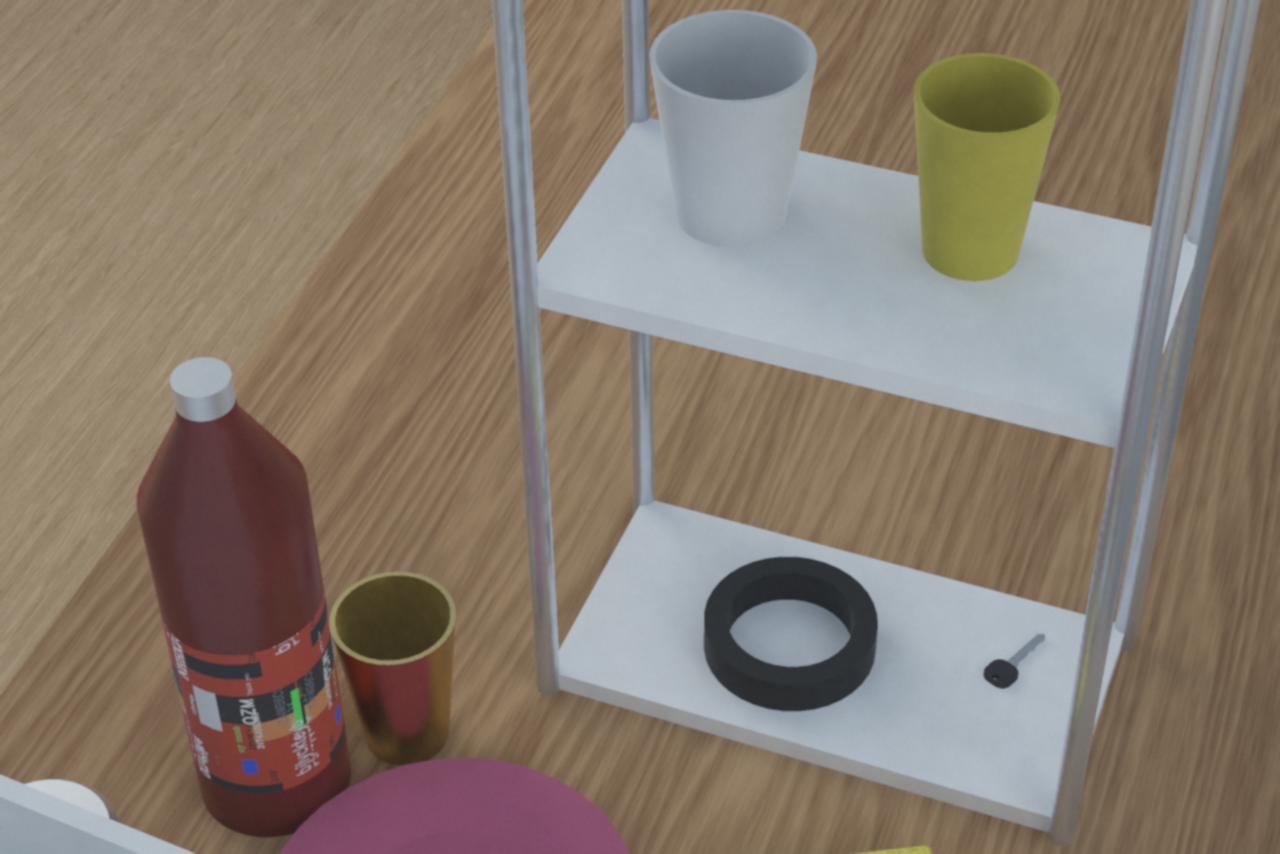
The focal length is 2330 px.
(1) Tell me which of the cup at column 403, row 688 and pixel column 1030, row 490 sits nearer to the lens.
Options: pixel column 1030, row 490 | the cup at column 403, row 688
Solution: the cup at column 403, row 688
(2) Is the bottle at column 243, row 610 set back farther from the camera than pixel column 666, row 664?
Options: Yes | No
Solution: No
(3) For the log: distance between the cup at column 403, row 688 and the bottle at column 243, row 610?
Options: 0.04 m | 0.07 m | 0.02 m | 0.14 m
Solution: 0.14 m
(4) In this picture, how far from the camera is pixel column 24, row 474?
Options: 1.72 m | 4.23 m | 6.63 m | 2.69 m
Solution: 2.69 m
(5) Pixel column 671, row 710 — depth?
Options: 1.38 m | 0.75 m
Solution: 1.38 m
